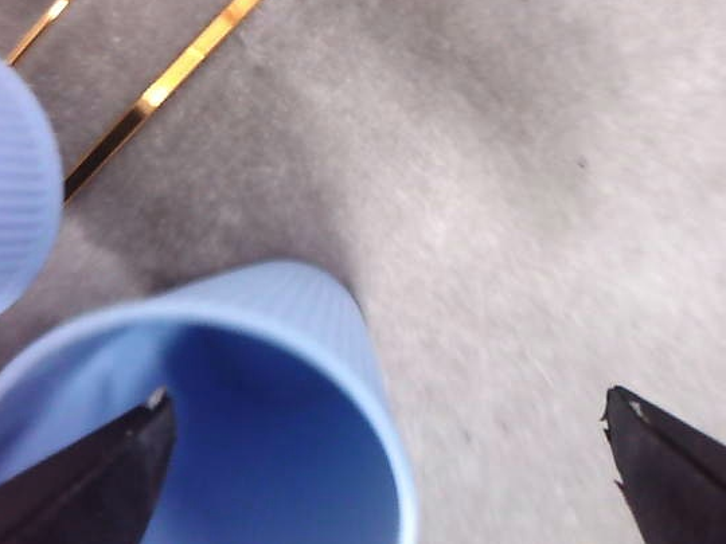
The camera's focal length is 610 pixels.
The along-axis distance from the fingertips to the ribbed light-blue cup near (7, 168) works out to 4 cm.
To line up on the ribbed light-blue cup near (7, 168), the camera view shows the gripper should go up.
The lateral shift required before the jaws line up with the ribbed light-blue cup near (7, 168) is 9 cm to the left.
